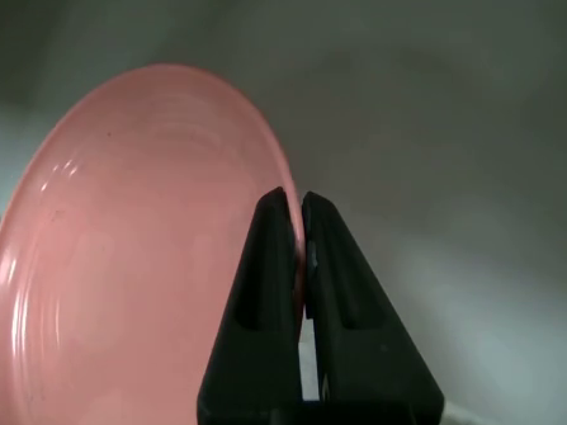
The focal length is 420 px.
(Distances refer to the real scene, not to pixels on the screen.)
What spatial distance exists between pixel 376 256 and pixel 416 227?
0.099ft

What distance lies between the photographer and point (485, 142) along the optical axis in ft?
0.860

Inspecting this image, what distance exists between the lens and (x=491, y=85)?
28.8 centimetres

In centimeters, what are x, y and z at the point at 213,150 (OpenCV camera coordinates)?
(-2.6, -2.3, 15.1)

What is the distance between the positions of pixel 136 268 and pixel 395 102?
0.667 feet

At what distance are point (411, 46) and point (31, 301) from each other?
29.6 cm

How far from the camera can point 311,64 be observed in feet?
0.999

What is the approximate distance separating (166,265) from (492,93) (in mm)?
247

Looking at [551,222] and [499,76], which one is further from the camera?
[499,76]

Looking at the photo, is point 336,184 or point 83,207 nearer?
point 83,207

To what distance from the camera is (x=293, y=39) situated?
32.0cm

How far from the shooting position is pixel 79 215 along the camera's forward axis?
18.1 centimetres

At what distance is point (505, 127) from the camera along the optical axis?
26.8cm

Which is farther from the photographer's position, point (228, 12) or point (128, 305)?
point (228, 12)

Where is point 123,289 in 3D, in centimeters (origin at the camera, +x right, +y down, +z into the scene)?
(-6.7, 3.2, 16.8)

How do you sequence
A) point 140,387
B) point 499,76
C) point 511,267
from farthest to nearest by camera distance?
point 499,76, point 511,267, point 140,387

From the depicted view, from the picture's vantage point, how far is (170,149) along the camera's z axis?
6.36 inches

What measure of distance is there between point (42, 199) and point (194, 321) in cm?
9.8

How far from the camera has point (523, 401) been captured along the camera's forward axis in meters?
0.187

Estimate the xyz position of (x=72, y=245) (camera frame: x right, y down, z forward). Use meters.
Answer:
(-0.096, 0.015, 0.182)

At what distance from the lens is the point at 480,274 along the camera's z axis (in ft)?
0.714

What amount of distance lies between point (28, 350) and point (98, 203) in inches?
2.88

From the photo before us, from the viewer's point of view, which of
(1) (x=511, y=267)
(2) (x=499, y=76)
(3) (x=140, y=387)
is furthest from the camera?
(2) (x=499, y=76)
